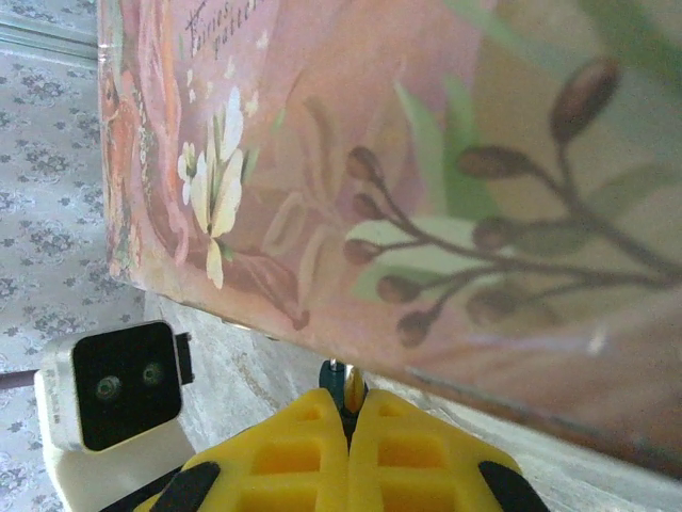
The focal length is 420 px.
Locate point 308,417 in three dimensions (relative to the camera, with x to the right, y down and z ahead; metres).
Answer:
(-0.007, 0.031, 0.080)

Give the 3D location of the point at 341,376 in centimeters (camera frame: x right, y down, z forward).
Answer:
(0.0, 2.5, 8.7)

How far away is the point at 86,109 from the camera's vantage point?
0.631 m

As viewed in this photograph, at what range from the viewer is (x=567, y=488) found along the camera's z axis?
110mm

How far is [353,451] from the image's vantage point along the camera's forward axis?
6.6 centimetres

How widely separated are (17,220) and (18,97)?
18.1 centimetres

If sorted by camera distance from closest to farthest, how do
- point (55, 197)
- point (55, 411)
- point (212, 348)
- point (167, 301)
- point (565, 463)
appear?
point (565, 463) < point (55, 411) < point (212, 348) < point (167, 301) < point (55, 197)

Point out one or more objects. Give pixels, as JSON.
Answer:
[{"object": "box", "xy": [426, 160]}]

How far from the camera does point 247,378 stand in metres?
0.278

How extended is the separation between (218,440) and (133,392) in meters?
0.196

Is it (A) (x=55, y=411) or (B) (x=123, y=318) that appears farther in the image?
(B) (x=123, y=318)

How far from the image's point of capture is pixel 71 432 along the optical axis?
0.145 m

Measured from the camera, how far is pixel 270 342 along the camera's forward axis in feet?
0.814

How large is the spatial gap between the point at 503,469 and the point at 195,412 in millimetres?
373

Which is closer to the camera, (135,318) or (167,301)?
(167,301)

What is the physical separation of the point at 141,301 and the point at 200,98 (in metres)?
0.588

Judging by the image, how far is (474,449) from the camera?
0.216ft

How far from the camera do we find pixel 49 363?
0.152m
